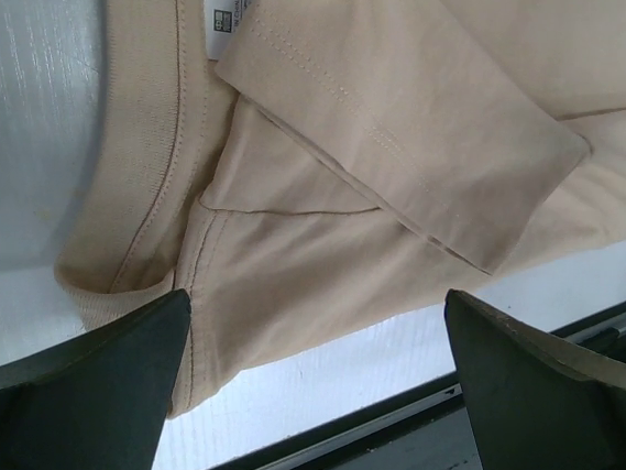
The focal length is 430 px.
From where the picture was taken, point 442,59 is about 18.6 cm away.
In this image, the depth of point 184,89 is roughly 13.5 cm.
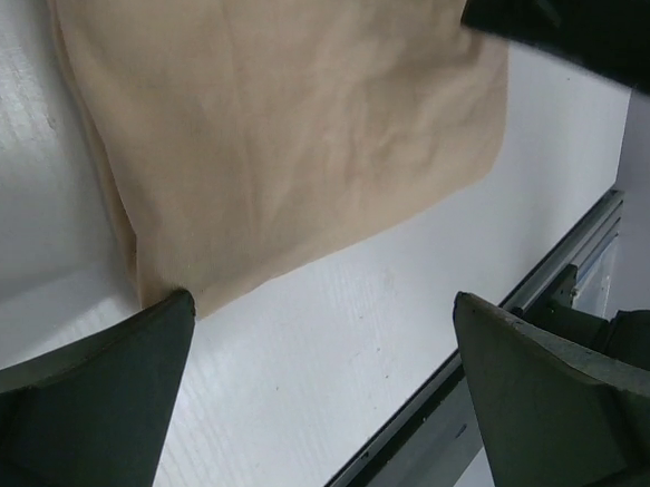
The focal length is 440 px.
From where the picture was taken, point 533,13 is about 13.9 cm away.
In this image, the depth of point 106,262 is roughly 14.8 cm.
